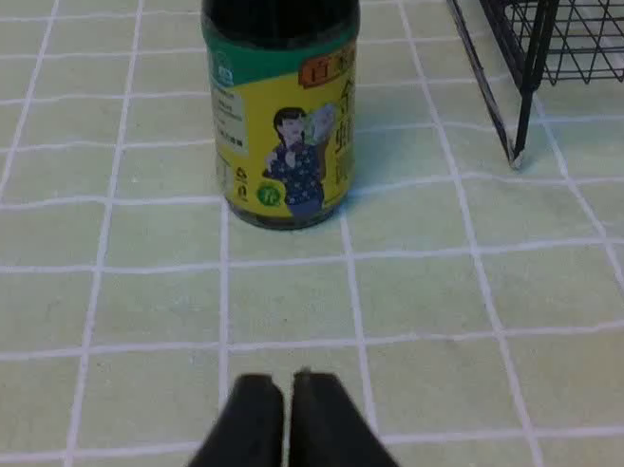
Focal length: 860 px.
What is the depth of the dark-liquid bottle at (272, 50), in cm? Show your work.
True size ≈ 5.2 cm
Edge pixels: (207, 50), (355, 50)
Apparent size = 355 - 207 = 148 px
Distance from the camera = focal length · true size / apparent size = 860 · 5.2 / 148 = 30.2 cm
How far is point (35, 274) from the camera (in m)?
0.330
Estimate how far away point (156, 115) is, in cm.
40.4
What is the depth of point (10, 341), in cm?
30.6
